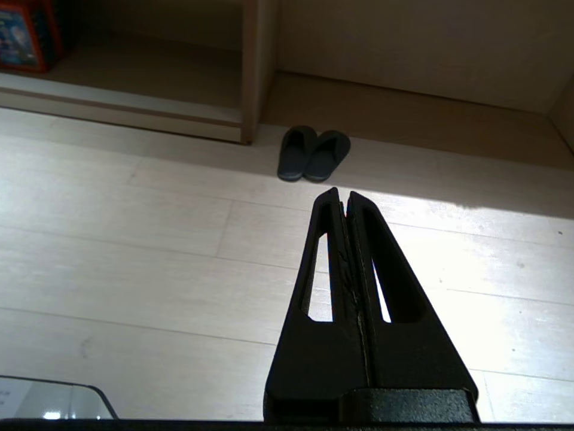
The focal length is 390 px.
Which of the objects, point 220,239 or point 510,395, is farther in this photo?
point 220,239

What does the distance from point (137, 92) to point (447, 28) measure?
1.10 m

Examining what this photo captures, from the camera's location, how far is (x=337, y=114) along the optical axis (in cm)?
137.9

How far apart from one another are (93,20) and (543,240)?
5.645 feet

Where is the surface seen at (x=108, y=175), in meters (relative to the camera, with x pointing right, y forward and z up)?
(-0.475, 1.061, 0.107)

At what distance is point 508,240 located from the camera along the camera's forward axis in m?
1.02

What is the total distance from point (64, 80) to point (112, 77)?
134 mm

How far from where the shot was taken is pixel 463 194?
44.79 inches

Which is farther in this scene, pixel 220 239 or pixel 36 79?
pixel 36 79

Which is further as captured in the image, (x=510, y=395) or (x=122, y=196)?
(x=122, y=196)

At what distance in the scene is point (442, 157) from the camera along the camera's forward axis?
1262 mm

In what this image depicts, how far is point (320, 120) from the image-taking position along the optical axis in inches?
52.89

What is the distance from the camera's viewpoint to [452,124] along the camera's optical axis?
4.641 ft

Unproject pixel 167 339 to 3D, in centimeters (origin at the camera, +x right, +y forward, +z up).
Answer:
(-23.0, 76.1, -24.0)

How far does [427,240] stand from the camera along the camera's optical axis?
0.99 metres

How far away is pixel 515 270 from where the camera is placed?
949 mm

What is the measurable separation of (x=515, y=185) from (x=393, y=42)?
2.283 ft

